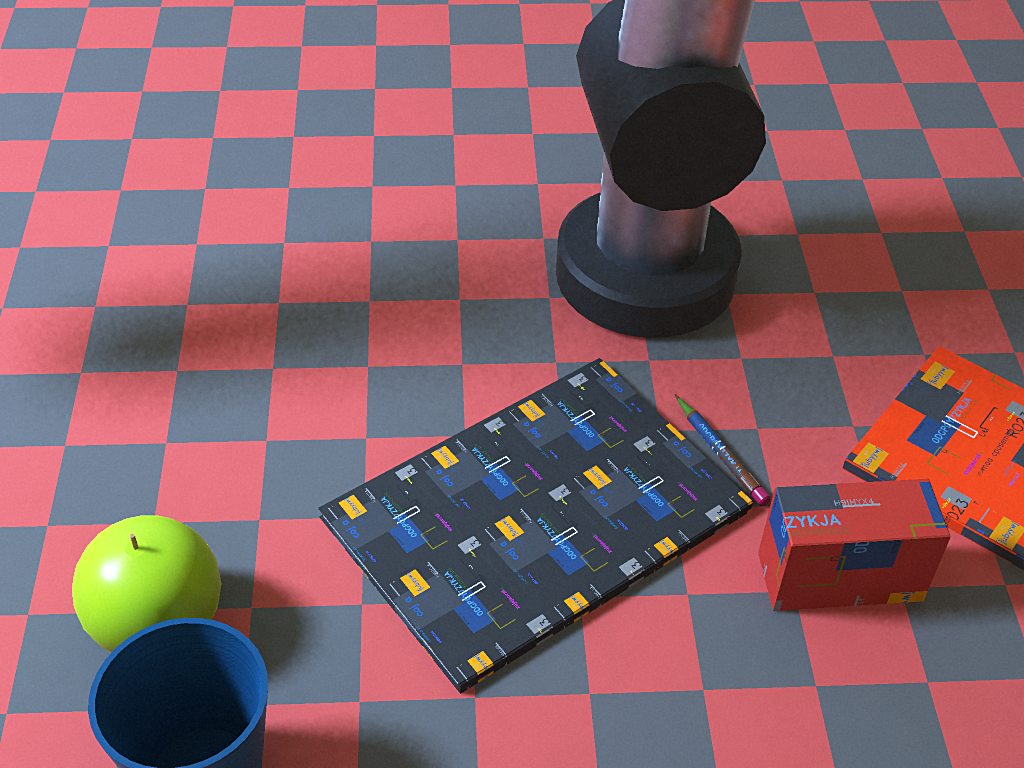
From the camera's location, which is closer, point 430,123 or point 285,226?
point 285,226

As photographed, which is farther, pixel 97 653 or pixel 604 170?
pixel 604 170

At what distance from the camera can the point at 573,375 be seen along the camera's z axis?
865 mm

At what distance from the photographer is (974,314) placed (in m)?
0.924

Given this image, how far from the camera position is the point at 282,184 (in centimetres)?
99.9

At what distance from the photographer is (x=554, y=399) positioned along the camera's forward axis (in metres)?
0.851

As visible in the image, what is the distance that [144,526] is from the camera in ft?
2.319

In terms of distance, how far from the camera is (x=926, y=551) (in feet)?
2.396

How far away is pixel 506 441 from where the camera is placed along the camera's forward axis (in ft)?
2.713

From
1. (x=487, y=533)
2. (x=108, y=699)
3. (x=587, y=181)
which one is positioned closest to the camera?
(x=108, y=699)

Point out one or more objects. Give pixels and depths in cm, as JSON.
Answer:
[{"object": "book", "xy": [531, 520], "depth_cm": 78.7}]

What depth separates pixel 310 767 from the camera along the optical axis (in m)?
0.691

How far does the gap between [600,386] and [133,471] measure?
285 mm

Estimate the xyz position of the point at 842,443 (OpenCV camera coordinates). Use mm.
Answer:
(201, 36, 844)

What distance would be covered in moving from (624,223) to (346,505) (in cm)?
24.9

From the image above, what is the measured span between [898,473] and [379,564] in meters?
0.309

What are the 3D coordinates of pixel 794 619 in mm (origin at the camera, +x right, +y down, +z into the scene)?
(154, 128, 757)

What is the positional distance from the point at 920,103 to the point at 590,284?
36.8 cm
